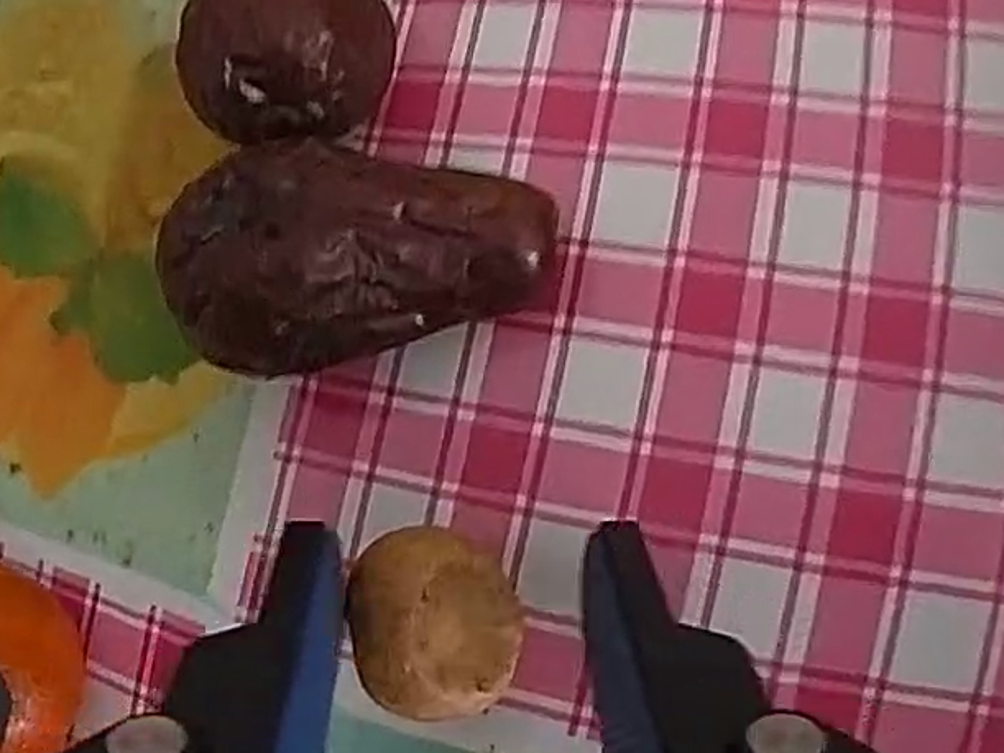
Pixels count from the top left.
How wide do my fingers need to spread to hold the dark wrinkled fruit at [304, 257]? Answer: ~1.1 inches
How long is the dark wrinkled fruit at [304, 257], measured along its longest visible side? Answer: ~2.2 inches
